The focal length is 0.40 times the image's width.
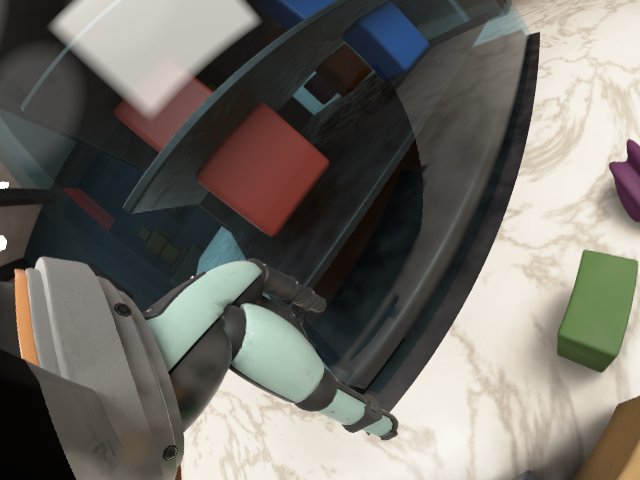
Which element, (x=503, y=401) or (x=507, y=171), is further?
(x=507, y=171)

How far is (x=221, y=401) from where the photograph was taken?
0.472m

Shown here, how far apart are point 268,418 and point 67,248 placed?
5034 millimetres

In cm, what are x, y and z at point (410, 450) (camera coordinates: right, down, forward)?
(8.5, 19.9, 17.1)

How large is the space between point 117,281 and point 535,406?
495.1cm

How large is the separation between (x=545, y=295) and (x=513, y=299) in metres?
0.034

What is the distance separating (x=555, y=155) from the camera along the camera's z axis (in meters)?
0.216

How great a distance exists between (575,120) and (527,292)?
0.912ft

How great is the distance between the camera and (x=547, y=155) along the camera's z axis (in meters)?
0.228

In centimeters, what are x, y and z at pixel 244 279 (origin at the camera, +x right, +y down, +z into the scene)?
(-2.9, 1.5, 9.4)

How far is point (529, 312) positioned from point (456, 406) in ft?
0.356

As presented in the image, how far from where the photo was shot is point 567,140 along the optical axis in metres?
0.205

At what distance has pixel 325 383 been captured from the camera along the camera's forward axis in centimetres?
8.0

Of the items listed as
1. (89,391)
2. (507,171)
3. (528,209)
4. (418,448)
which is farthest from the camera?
(507,171)

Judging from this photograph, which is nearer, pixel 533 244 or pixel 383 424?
pixel 383 424

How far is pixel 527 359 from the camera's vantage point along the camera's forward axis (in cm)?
14.8

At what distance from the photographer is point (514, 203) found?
0.245 metres

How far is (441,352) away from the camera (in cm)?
22.1

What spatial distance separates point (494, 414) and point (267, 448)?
1.057 feet

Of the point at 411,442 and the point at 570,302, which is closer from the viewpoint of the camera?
the point at 570,302

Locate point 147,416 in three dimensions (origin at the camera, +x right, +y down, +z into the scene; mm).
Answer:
(-30, 31, 29)

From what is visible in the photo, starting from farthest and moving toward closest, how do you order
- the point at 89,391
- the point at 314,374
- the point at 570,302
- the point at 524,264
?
the point at 524,264 > the point at 570,302 > the point at 314,374 > the point at 89,391

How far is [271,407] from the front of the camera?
350mm
